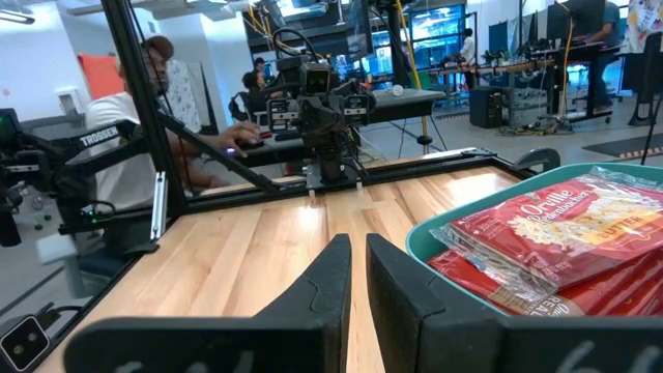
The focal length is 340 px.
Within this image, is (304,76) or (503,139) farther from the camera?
(503,139)

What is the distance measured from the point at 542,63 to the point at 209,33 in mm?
4203

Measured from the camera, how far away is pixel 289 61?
0.63 meters

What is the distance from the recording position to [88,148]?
783mm

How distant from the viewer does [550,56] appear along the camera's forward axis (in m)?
3.79

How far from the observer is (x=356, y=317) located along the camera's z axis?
0.36 m

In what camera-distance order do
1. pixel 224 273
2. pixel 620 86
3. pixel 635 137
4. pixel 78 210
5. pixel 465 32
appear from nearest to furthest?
1. pixel 224 273
2. pixel 78 210
3. pixel 635 137
4. pixel 620 86
5. pixel 465 32

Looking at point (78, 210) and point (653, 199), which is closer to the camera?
point (653, 199)

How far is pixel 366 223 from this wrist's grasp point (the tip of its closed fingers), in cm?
48.0

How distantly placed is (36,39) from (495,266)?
4.91m

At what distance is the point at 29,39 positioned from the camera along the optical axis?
11.503 ft

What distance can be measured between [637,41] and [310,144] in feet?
15.24

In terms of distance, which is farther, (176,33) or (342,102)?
(176,33)

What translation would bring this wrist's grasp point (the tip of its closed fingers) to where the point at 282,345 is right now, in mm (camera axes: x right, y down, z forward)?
(-15, -3, -76)

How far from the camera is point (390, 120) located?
1067 millimetres

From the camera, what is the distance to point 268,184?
77.7cm

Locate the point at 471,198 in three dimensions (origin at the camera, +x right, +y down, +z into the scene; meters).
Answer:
(0.263, 0.020, 0.614)

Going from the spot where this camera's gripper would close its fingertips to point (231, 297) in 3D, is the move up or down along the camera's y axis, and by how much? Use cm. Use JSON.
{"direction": "down", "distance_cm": 12.5}

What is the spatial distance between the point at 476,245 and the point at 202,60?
5079 mm

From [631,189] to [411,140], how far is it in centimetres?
139.5

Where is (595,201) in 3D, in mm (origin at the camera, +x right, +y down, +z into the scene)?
(212, 11, 264)

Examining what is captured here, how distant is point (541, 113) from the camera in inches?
163.01

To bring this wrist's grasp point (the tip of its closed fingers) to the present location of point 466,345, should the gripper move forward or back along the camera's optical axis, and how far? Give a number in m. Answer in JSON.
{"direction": "back", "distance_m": 0.063}

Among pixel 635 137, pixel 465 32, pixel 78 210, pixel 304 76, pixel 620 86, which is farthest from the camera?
pixel 465 32

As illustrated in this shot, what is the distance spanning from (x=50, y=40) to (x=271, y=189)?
4361 mm

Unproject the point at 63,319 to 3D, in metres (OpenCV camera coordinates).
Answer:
(-0.366, 0.182, 0.457)

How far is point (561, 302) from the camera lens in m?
0.19
